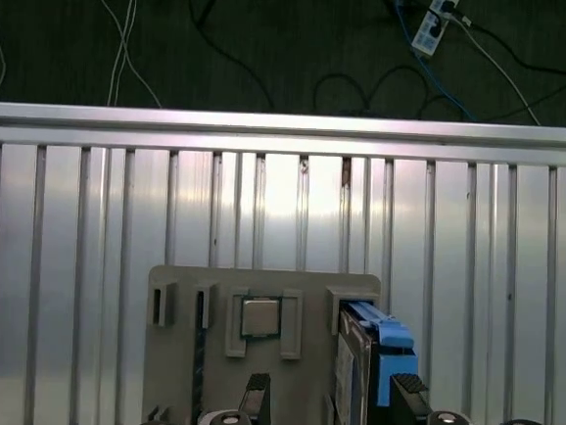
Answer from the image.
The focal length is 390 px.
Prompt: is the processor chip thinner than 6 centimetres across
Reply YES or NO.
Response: YES

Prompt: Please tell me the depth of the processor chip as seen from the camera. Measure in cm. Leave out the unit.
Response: 33.7

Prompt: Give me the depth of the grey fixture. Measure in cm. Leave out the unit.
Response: 34.1

